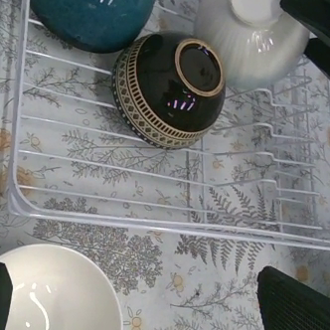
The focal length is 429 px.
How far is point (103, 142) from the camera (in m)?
0.410
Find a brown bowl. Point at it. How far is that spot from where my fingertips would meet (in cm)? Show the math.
Where the fingertips would meet: at (131, 270), depth ~ 14.9 cm
Brown bowl: at (169, 89), depth ~ 36.1 cm
Forward = object depth - fingertip depth = 36.1 - 14.9 = 21.2 cm
Right of the fingertips ~ 2.9 cm
Down from the fingertips ~ -12.7 cm
Straight-line distance = sqrt(forward**2 + right**2 + down**2) = sqrt(21.2**2 + 2.9**2 + (-12.7)**2) = 24.9 cm
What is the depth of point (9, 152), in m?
0.333
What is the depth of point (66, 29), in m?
0.366
